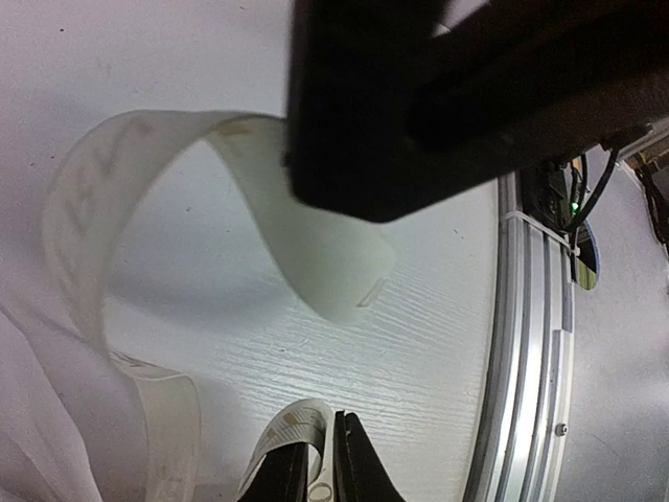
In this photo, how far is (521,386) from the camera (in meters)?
0.22

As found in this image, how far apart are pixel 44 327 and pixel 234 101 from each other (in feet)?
0.57

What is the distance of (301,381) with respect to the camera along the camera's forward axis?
0.578 ft

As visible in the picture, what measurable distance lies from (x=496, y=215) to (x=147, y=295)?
0.879 ft

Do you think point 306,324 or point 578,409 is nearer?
point 306,324

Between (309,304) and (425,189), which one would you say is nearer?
(425,189)

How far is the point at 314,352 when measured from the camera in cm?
18.4

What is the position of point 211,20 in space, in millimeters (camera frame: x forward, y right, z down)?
(233, -90, -176)

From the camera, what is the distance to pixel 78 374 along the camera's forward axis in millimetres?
134

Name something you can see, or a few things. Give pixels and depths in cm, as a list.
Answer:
- metal rail [522,345]: 23.4 cm

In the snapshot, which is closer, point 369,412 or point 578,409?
point 369,412

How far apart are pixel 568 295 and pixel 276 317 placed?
26.5 centimetres

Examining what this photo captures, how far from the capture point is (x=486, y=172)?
0.04m

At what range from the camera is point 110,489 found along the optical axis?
120 mm

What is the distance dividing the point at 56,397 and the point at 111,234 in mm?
88

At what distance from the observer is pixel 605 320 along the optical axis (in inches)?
11.48

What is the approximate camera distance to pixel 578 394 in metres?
0.24

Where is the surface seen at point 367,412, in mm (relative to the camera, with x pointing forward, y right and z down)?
(183, 23, 94)
